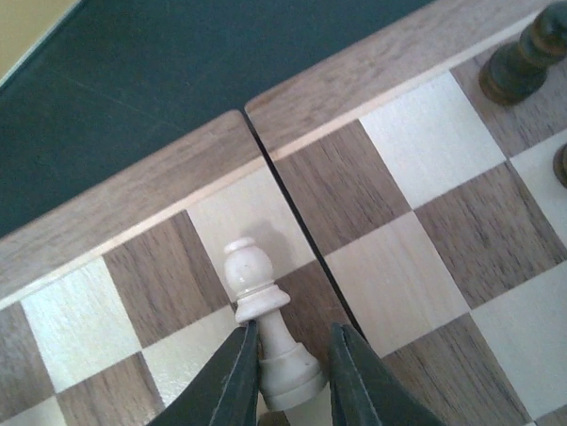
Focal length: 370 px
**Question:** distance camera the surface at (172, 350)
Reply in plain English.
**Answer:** Roughly 0.104 m.

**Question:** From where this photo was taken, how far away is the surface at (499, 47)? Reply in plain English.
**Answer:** The surface at (499, 47) sits about 0.100 m away.

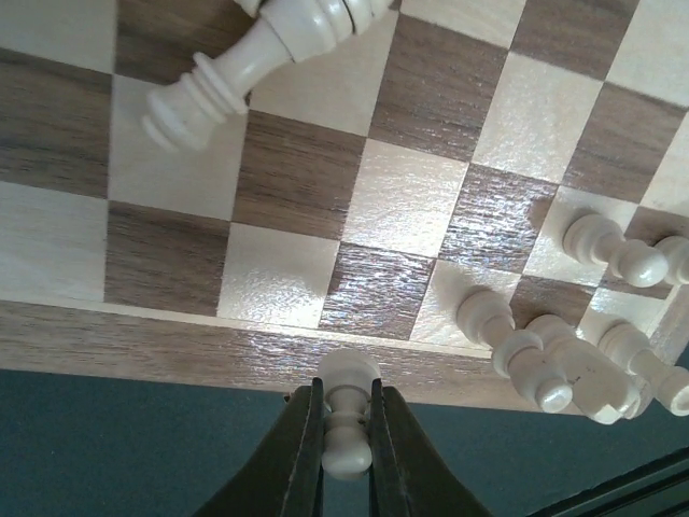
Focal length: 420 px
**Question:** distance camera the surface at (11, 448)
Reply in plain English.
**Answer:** Roughly 0.157 m.

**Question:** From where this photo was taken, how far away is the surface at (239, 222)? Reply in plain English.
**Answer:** The surface at (239, 222) sits about 0.114 m away.

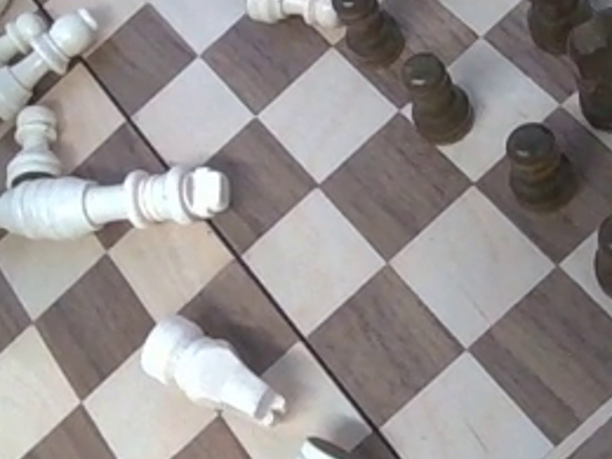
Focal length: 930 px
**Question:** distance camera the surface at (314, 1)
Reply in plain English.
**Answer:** Roughly 0.257 m.

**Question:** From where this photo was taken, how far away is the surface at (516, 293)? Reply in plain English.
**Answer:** The surface at (516, 293) sits about 0.219 m away.

